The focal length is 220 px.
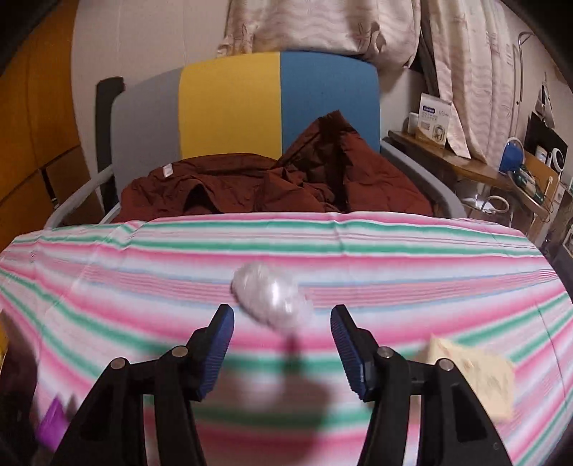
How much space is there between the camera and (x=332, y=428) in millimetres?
110

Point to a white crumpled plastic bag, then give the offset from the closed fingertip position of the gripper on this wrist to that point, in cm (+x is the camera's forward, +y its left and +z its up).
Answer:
(272,298), offset (3.3, 0.8, 0.0)

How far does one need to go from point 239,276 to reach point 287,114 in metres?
0.662

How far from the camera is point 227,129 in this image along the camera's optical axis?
66.0 centimetres

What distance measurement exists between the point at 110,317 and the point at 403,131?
4.365 ft

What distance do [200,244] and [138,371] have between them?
0.666ft

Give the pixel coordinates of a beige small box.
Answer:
(473, 376)

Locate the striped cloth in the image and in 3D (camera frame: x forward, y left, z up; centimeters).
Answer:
(143, 272), at (21.4, 15.7, -2.6)

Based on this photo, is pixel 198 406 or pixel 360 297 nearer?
pixel 198 406

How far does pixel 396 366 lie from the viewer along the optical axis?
2.49 inches

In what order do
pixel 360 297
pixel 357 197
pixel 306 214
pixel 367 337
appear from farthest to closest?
pixel 357 197 > pixel 306 214 > pixel 360 297 > pixel 367 337

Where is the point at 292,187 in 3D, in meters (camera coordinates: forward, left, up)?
(0.403, -0.020, 0.117)

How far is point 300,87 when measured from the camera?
23.57 inches

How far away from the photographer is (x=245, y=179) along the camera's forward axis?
682 mm

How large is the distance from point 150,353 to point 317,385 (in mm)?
137

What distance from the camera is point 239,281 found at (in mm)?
187

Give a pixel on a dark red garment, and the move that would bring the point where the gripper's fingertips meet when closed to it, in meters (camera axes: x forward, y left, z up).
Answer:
(272,183), offset (0.280, 0.018, 0.164)

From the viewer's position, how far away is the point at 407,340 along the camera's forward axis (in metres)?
0.157

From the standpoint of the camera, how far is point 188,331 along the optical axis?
16.7cm

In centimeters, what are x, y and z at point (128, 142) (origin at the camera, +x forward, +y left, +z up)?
(65.5, 62.3, 43.8)

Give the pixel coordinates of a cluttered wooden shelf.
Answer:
(466, 165)

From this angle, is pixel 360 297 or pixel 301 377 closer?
pixel 301 377
